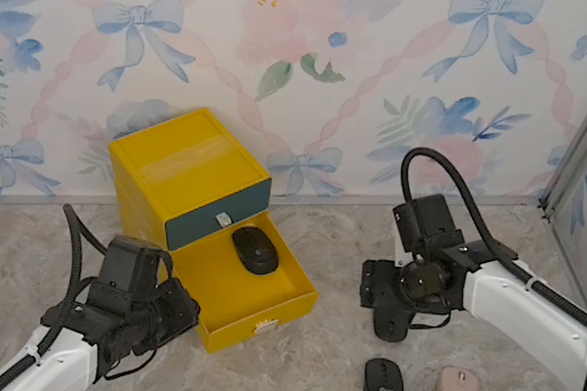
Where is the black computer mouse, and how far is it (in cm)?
(384, 378), 96.7 cm
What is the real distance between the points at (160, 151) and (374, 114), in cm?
40.7
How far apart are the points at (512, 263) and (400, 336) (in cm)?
39.7
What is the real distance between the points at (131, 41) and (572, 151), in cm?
83.3
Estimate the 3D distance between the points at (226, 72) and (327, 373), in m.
0.534
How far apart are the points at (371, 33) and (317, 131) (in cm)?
20.7
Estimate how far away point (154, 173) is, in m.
0.960
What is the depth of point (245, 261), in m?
1.023
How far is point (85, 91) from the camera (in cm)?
108.8
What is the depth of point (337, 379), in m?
0.992
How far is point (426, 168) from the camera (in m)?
1.225
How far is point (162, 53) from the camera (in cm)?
103.1
